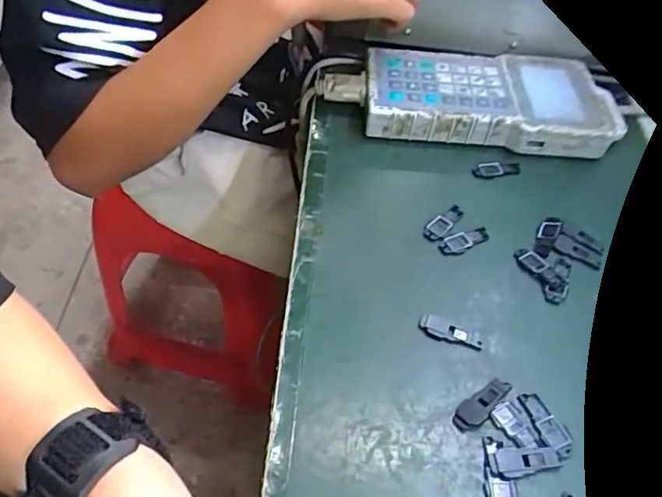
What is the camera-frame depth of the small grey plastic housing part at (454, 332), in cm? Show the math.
Opposite edges: (419, 321), (482, 341)
Real size parallel to the image plane ≈ 4.2 cm
Size in pixels = √((482 − 419)² + (341 − 321)²) = 66 px
Focal length ≈ 560 px
Depth = focal length × real size ÷ size in pixels = 560 × 4.2 ÷ 66 = 35.6 cm
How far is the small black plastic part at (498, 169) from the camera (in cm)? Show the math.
Opposite edges: (471, 172), (519, 167)
Real size parallel to the image plane ≈ 4.0 cm
Size in pixels = √((519 − 471)² + (172 − 167)²) = 48 px
Depth = focal length × real size ÷ size in pixels = 560 × 4.0 ÷ 48 = 46.7 cm
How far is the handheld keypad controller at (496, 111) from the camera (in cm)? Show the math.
Opposite edges: (367, 96), (621, 113)
Real size parallel to the image plane ≈ 22.6 cm
Size in pixels = √((621 − 367)² + (113 − 96)²) = 255 px
Depth = focal length × real size ÷ size in pixels = 560 × 22.6 ÷ 255 = 49.6 cm
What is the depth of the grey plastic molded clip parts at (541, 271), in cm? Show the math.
Opposite edges: (519, 249), (561, 303)
Real size parallel to the image plane ≈ 4.8 cm
Size in pixels = √((561 − 519)² + (303 − 249)²) = 68 px
Depth = focal length × real size ÷ size in pixels = 560 × 4.8 ÷ 68 = 39.5 cm
